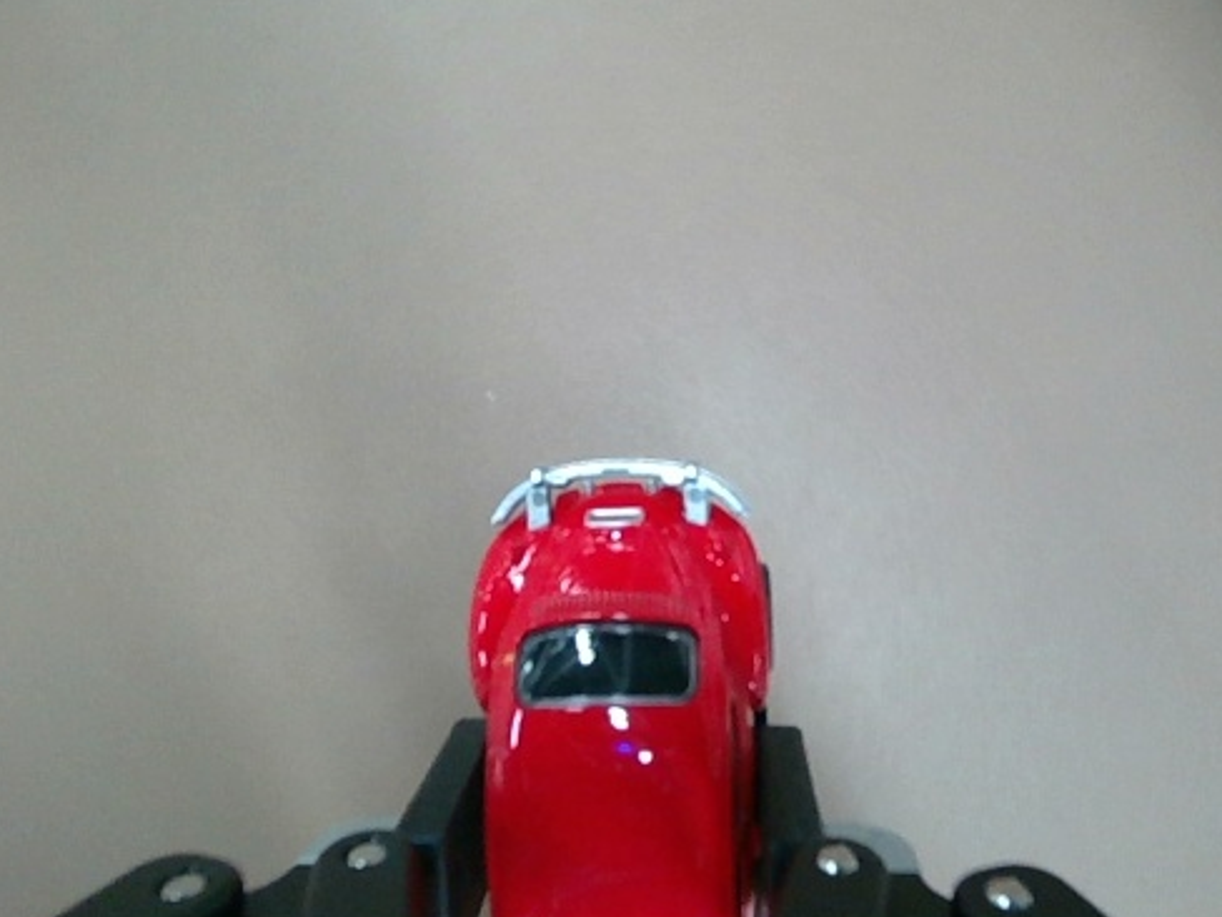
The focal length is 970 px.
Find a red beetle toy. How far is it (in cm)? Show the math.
Position in the image: (622, 595)
Edges: (487, 742), (752, 742)
Span in the image = 752 − 487 = 265 px
Physical span ≈ 3.7 cm
Depth = focal length × physical span ÷ span in the image = 970 × 3.7 ÷ 265 = 13.5 cm
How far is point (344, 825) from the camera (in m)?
0.307
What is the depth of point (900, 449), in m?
0.317
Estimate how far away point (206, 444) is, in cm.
32.7
